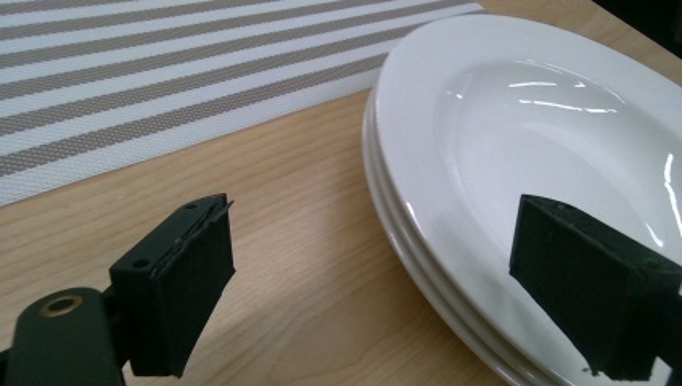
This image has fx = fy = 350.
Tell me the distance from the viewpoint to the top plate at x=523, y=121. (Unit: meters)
0.196 m, roughly.
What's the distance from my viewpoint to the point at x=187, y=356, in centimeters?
Maybe 7.1 cm.
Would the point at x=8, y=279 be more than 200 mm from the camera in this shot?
Nope.
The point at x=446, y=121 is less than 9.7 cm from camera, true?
Nope.
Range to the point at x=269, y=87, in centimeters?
Its depth is about 20.3 cm.
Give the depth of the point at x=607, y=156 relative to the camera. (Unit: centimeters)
Approximately 19.7 cm.
